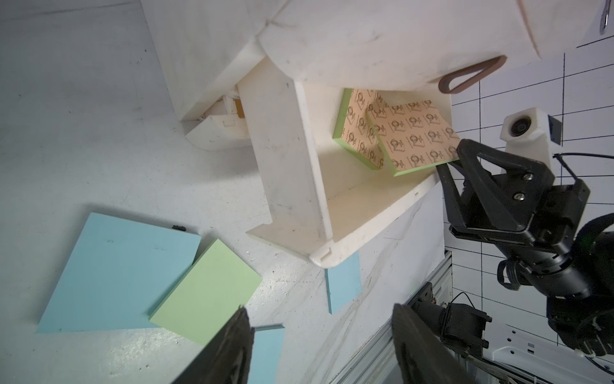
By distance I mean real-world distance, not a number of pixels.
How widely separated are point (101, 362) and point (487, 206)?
0.329m

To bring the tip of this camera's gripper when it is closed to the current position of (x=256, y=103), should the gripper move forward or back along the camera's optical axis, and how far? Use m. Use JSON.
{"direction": "forward", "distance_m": 0.034}

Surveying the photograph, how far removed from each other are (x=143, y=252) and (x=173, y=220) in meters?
0.032

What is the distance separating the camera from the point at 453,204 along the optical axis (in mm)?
199

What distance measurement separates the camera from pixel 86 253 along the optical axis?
0.507 ft

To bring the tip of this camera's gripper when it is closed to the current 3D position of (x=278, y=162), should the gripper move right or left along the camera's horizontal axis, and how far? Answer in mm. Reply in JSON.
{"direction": "left", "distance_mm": 23}

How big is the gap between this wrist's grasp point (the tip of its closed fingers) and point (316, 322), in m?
0.262

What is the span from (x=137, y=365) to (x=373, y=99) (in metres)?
0.309

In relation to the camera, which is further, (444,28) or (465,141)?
(465,141)

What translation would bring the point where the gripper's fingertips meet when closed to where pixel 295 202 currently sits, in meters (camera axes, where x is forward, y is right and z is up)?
(0.036, -0.013, 0.045)

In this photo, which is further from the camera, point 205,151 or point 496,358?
point 496,358

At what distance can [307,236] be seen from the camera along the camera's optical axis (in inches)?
5.04

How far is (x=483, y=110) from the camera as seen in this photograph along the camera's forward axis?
2.043 ft

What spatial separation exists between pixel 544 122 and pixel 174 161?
34.8 cm

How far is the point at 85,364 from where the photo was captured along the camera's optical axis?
0.519ft

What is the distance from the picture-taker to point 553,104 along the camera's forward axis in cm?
52.6

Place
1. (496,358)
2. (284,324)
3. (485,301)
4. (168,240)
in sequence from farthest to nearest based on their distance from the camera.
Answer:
1. (485,301)
2. (496,358)
3. (284,324)
4. (168,240)

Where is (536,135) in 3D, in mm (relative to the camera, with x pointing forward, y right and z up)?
(206, 210, 52)

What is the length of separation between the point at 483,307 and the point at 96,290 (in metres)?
0.911

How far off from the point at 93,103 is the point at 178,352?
207 mm

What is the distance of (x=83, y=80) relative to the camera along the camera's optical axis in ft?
0.508

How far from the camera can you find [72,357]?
0.153 metres

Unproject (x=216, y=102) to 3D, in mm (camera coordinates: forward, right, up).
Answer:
(162, -76, 63)

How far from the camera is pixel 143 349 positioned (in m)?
0.181

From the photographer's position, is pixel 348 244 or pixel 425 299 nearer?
pixel 348 244

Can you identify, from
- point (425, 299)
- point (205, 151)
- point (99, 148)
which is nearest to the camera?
point (99, 148)

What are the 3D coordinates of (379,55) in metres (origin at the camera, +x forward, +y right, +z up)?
(0.101, 0.029, 0.060)
